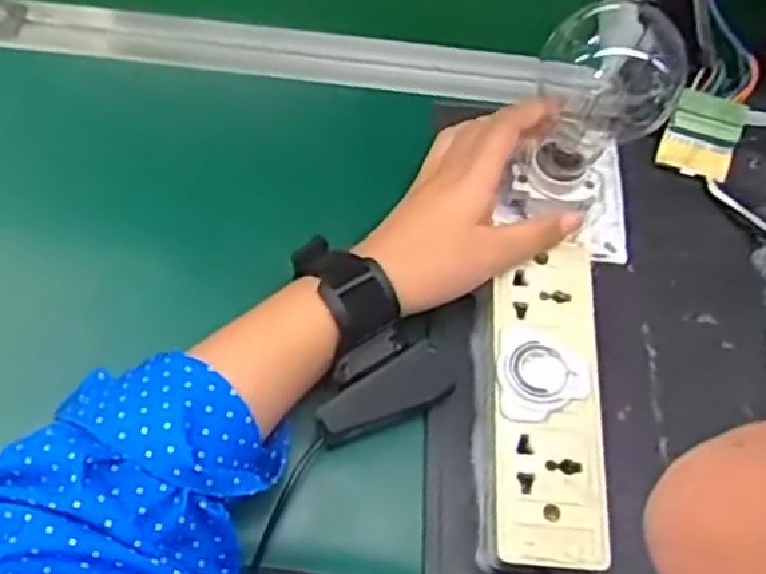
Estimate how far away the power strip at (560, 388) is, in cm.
44.4
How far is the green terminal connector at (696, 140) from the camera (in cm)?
52.6
